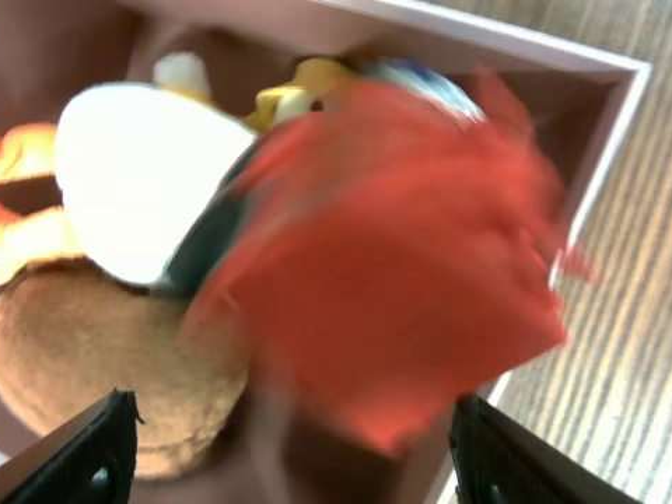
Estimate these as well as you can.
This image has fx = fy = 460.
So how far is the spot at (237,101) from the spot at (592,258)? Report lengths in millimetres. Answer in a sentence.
Between the spot at (237,101) and the spot at (592,258), the distance is 167 mm.
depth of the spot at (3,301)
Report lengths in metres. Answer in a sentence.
The spot at (3,301) lies at roughly 0.159 m from the camera.
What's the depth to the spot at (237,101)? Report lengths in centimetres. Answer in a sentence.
The spot at (237,101) appears at a camera distance of 20.8 cm.
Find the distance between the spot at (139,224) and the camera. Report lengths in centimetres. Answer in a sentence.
The spot at (139,224) has a depth from the camera of 15.2 cm.
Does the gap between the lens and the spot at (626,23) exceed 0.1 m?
yes
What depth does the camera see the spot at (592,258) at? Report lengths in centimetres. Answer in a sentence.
Seen from the camera, the spot at (592,258) lies at a depth of 19.3 cm.
